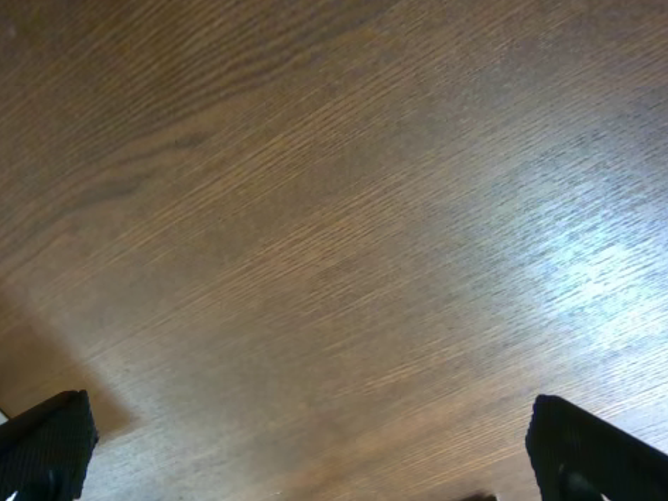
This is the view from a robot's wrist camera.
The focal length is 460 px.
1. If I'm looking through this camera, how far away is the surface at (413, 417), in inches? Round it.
About 12 in.
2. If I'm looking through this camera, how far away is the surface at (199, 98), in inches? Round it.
About 9 in.
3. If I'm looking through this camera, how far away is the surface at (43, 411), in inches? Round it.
About 3 in.
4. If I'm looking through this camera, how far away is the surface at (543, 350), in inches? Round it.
About 11 in.
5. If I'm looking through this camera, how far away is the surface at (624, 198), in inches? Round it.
About 10 in.
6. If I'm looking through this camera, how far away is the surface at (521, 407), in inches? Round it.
About 12 in.
